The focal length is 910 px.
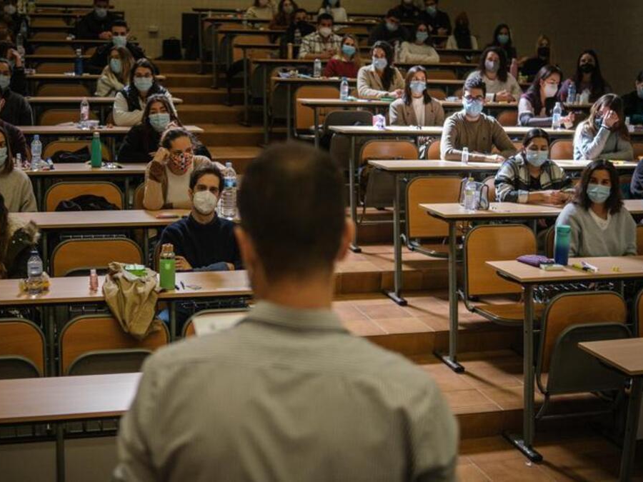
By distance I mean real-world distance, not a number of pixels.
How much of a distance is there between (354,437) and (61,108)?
312 inches

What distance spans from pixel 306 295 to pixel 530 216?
4.65 meters

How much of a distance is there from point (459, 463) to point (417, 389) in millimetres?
3475

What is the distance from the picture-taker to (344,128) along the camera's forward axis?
24.4 ft

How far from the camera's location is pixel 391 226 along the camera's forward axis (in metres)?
7.49

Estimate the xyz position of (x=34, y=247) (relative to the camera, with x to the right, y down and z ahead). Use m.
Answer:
(-1.48, 0.03, 4.63)

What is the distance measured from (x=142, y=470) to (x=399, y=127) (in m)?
6.88

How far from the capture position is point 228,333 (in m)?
1.27

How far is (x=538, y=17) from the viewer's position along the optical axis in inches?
497

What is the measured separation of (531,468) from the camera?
458cm

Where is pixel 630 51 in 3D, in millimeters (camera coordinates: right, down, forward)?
(3681, -2258, 10997)

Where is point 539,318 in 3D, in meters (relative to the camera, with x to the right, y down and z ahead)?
(1.23, 0.44, 5.16)

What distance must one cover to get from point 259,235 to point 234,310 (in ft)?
8.60

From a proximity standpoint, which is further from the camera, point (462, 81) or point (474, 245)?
point (462, 81)

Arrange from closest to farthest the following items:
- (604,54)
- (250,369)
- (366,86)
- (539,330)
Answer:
(250,369), (539,330), (366,86), (604,54)

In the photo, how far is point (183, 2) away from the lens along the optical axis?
14727 mm

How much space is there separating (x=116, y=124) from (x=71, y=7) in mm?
7353

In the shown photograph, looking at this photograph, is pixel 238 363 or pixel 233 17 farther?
pixel 233 17

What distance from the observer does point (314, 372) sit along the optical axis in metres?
1.23

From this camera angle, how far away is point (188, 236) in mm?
4770

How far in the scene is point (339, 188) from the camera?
133 cm

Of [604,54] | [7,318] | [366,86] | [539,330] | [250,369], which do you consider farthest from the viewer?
[604,54]
